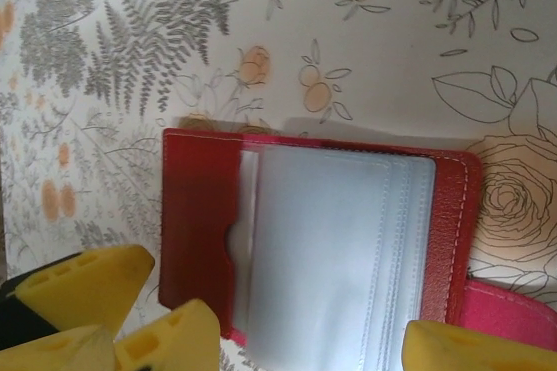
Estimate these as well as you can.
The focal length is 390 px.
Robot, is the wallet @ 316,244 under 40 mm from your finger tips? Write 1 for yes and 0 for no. 0
